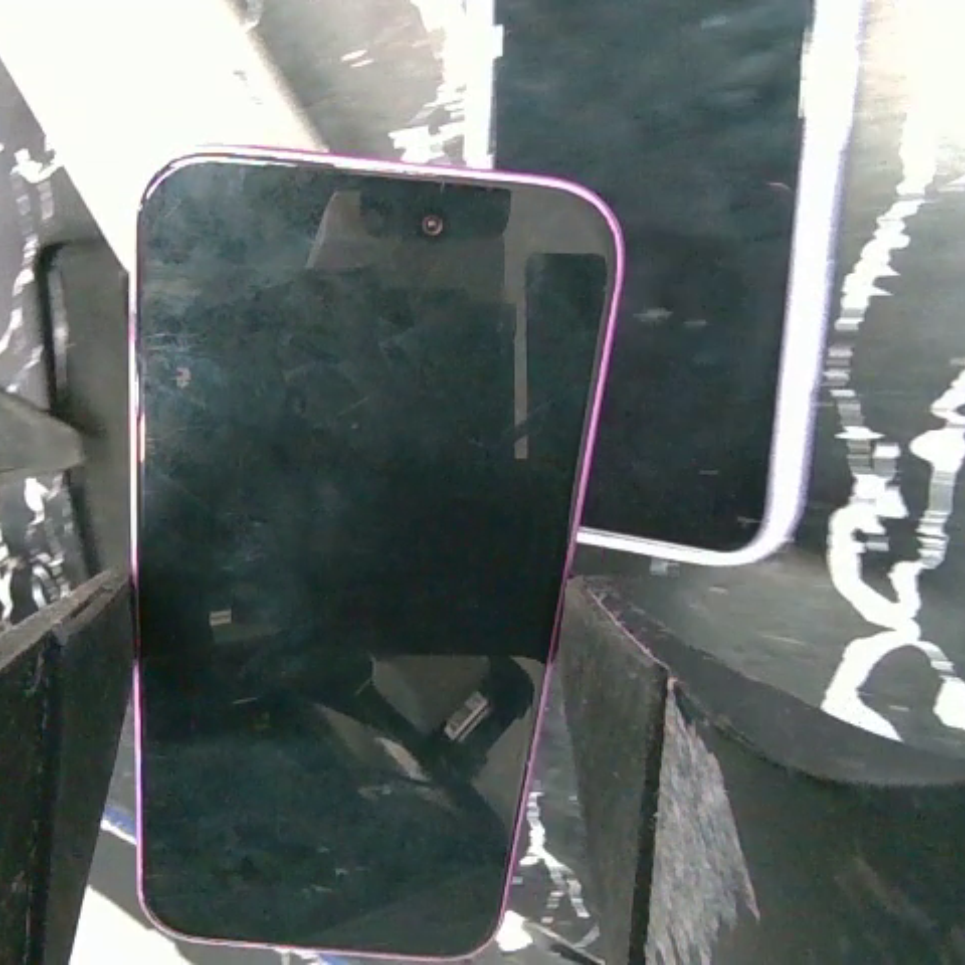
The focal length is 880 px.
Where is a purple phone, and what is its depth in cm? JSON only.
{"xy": [376, 300], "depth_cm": 12.8}
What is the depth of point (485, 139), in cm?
19.8
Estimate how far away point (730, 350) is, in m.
0.18
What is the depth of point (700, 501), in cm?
19.3
